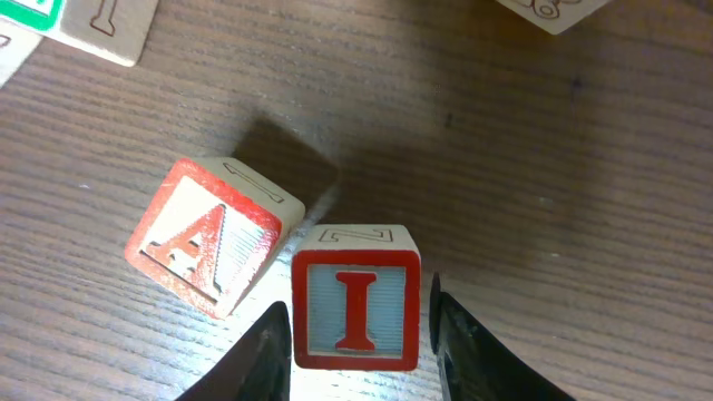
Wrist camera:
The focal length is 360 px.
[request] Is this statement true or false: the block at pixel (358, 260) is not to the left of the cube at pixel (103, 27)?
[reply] true
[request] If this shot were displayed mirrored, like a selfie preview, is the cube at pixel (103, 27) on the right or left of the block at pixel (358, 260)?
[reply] right
